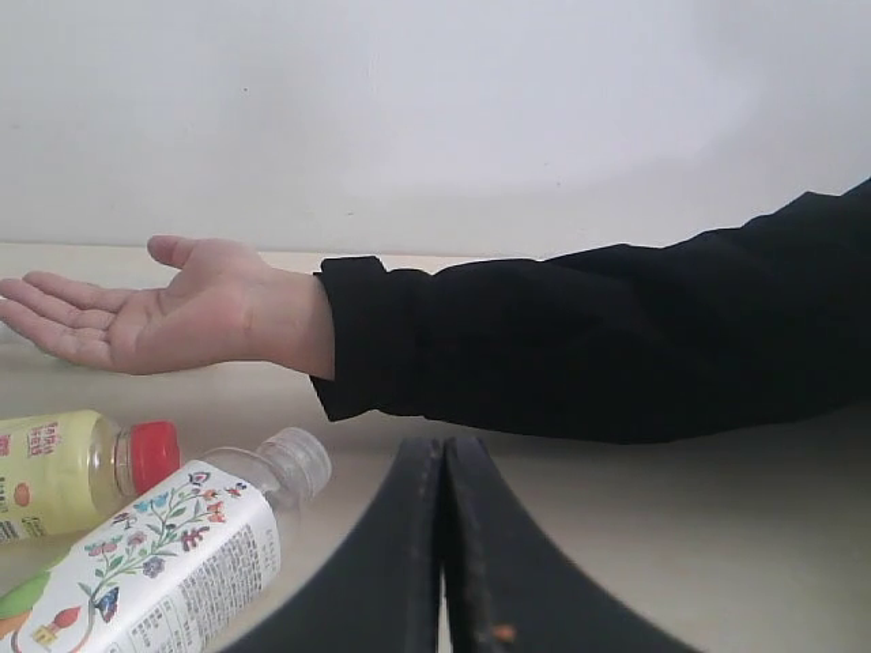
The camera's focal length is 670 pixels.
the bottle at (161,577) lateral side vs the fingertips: left
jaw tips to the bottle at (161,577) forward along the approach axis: 10 cm
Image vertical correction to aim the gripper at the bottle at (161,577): down
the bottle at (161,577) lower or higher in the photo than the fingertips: lower
